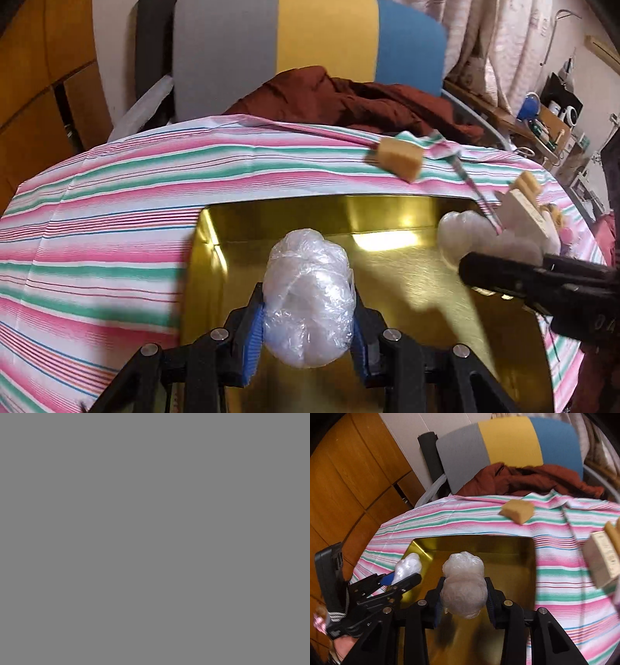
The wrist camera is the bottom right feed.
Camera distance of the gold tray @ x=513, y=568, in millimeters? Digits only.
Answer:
194
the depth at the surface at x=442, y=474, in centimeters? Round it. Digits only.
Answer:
84
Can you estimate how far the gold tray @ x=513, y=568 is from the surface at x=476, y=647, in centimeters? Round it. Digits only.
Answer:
15
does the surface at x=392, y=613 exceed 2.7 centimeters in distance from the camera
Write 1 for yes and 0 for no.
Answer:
1
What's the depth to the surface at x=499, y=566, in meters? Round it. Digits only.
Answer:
0.21
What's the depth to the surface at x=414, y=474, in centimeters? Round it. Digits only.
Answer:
109
